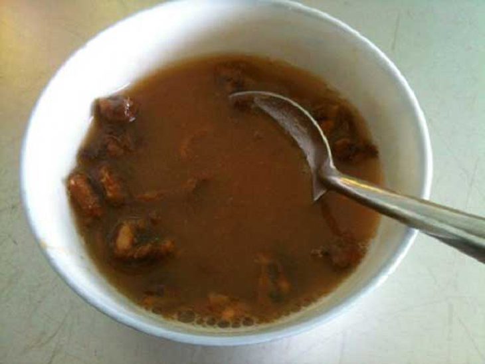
Question: Give an estimate of the distance between point 200,210 and the chunk of food near bowl edge at pixel 139,242. Use mm. A rough figure will do. Answer in a sentence.
Answer: The distance separating point 200,210 and the chunk of food near bowl edge at pixel 139,242 is roughly 27 mm.

Question: Guess how far the chunk of food near bowl edge at pixel 139,242 is from the lens. Use mm. A rough figure will do. Answer in a sentence.
Answer: From the look of it, the chunk of food near bowl edge at pixel 139,242 is 354 mm from the camera.

Question: What is the direct line distance between point 83,18 and point 3,173, in mm? A rough figure will do. Tell me briefly.
Answer: Straight-line distance, point 83,18 to point 3,173: 90 mm.

Question: How much deeper does point 83,18 sit in the image than point 295,264, in mm? A rough figure will do. Answer in a sentence.
Answer: The difference in camera distance, point 83,18 minus point 295,264, is 100 mm.

Question: Could you estimate how far point 3,173 is from the camera, in mm? A rough figure will do. Answer in a sentence.
Answer: Relative to the camera, point 3,173 sits at a depth of 413 mm.

Question: Check whether the distance from the camera to point 200,210 exceeds 300 mm.
Answer: yes

